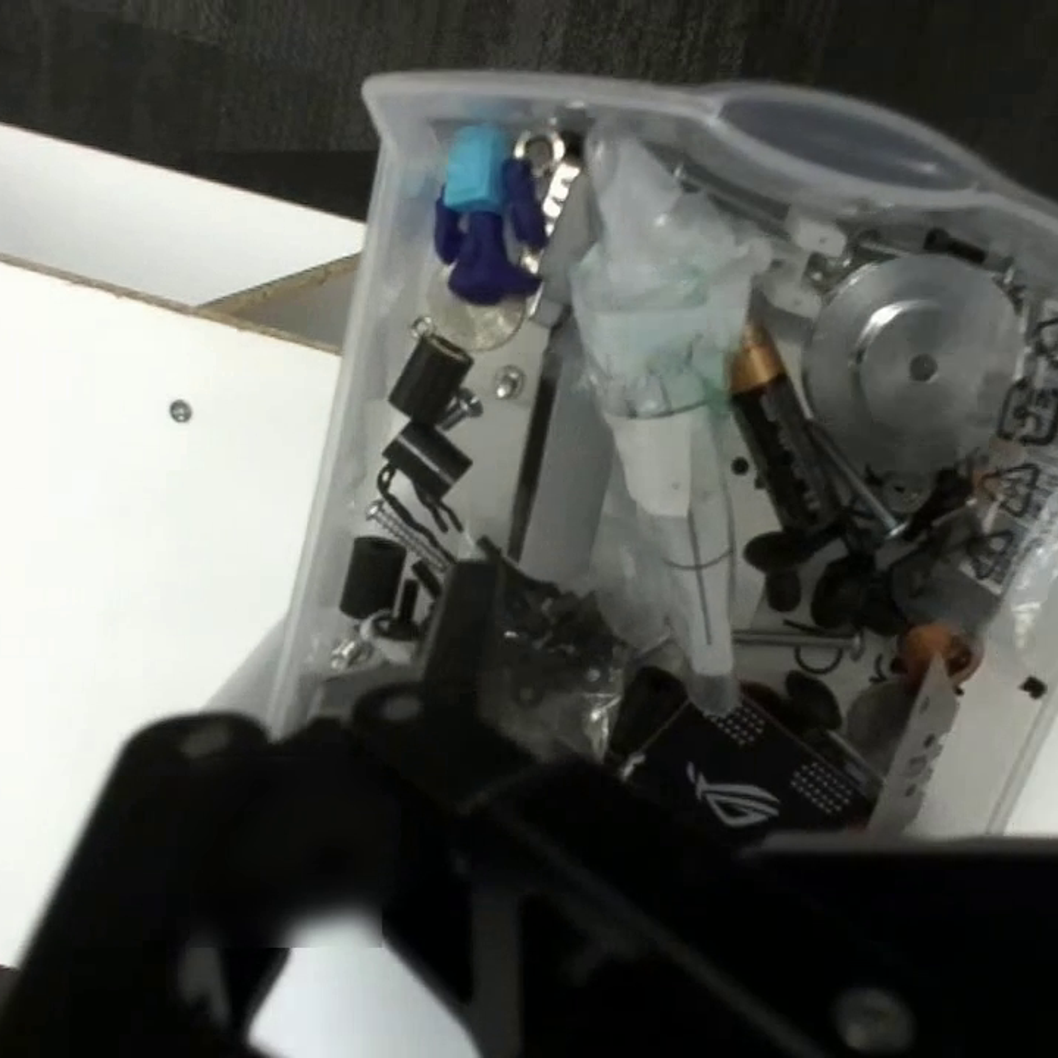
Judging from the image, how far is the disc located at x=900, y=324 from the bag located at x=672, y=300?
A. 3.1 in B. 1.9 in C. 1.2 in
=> B. 1.9 in
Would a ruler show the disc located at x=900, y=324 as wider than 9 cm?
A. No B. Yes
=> A. No
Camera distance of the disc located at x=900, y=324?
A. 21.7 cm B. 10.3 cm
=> A. 21.7 cm
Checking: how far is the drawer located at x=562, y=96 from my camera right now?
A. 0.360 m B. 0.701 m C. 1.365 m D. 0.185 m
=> D. 0.185 m
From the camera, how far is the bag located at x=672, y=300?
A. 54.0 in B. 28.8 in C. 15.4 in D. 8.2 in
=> D. 8.2 in
